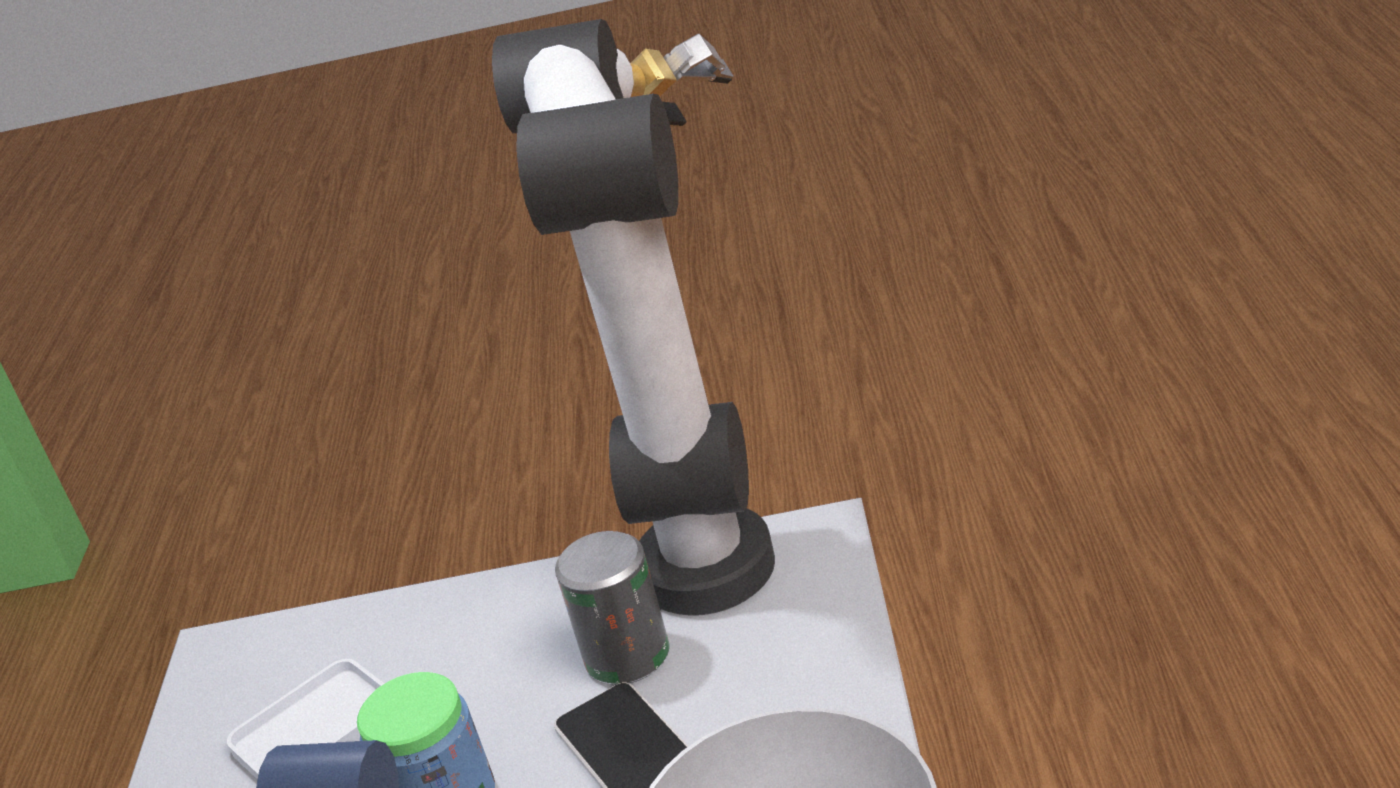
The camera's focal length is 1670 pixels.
How far is the tray located at 307,714 from me, looking through this camera? Tell me briefly.
143 centimetres from the camera.
Distance from camera to the phone located at 620,738: does it exceed 61 centimetres?
yes
Work out how far the can located at 612,607 is from the camera's viewpoint. Tell me briefly.
It's roughly 134 centimetres from the lens.
For the surface at 656,345 and the surface at 1179,752, whose distance to the camera is larger? Tell me briefly.
The surface at 1179,752 is farther.
If I'm looking through this camera, how far away is the jar located at 426,732? Tell me briefly.
It's 123 centimetres away.
So which is further, the surface at 391,271 or the surface at 530,78? Tell me briefly.
My answer is the surface at 391,271.
how far away is the surface at 398,720 from the camera in this shot
Tell me briefly.
It's about 124 centimetres away.
